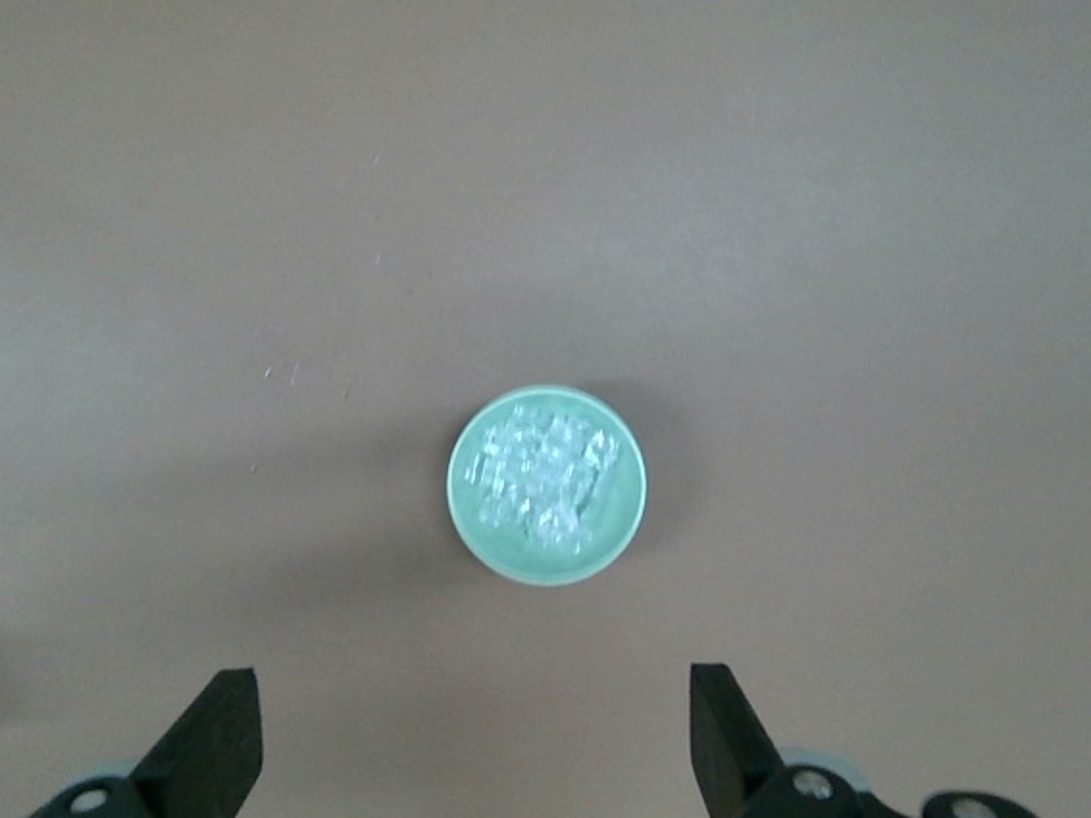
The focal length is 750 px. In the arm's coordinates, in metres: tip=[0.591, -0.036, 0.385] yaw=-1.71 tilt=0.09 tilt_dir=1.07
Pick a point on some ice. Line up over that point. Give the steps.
Ice: pixel (543, 464)
Spot straight below the gripper: (546, 448)
Error right in the picture ≈ -0.002 m
Error up in the picture ≈ -0.011 m
Picture right, in the arm's axes = (cos(yaw), sin(yaw)) = (cos(-1.71), sin(-1.71)) = (-0.139, -0.990)
Picture up, in the arm's axes = (-sin(yaw), cos(yaw)) = (0.990, -0.139)
Move = error right * picture right + error up * picture up = -0.002 * (-0.139, -0.990) + (-0.011) * (0.990, -0.139) = (-0.011, 0.004) m
Target = tip + move = (0.591, -0.036) + (-0.011, 0.004) = (0.580, -0.032) m
Distance to move = sqrt((-0.011)^2 + 0.004^2) = 0.012 m
Lined up to begin with (within 0.02 m)? 0.012 < 0.02, so yes
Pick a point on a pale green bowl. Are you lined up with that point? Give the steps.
Pale green bowl: pixel (533, 564)
Spot straight below the gripper: (546, 448)
Error right in the picture ≈ -0.010 m
Error up in the picture ≈ -0.082 m
Picture right, in the arm's axes = (cos(yaw), sin(yaw)) = (cos(-1.71), sin(-1.71)) = (-0.139, -0.990)
Picture up, in the arm's axes = (-sin(yaw), cos(yaw)) = (0.990, -0.139)
Move = error right * picture right + error up * picture up = -0.010 * (-0.139, -0.990) + (-0.082) * (0.990, -0.139) = (-0.080, 0.021) m
Target = tip + move = (0.591, -0.036) + (-0.080, 0.021) = (0.511, -0.015) m
Distance to move = sqrt((-0.080)^2 + 0.021^2) = 0.083 m
Lined up (within 0.02 m)? 0.083 >= 0.02, so no
